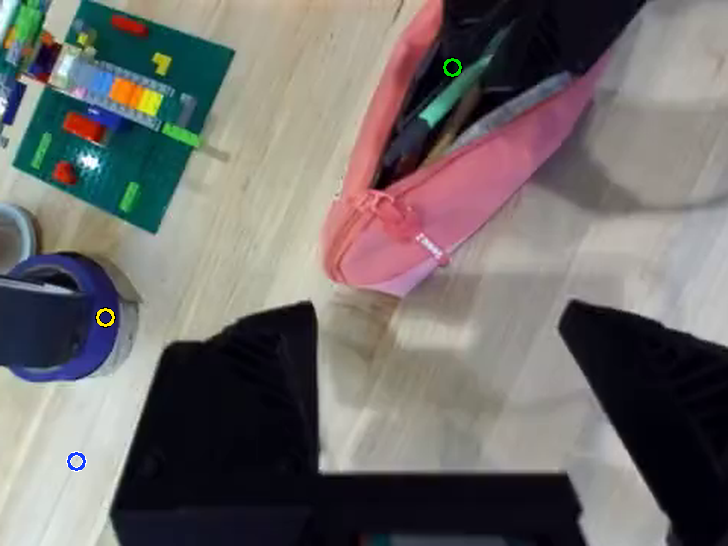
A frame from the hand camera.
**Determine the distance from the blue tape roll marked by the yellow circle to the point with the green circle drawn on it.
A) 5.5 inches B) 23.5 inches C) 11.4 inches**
C

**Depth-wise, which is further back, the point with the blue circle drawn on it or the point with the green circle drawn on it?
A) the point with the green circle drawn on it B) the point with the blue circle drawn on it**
B

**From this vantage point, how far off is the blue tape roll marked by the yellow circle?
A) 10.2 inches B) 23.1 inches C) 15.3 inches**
C

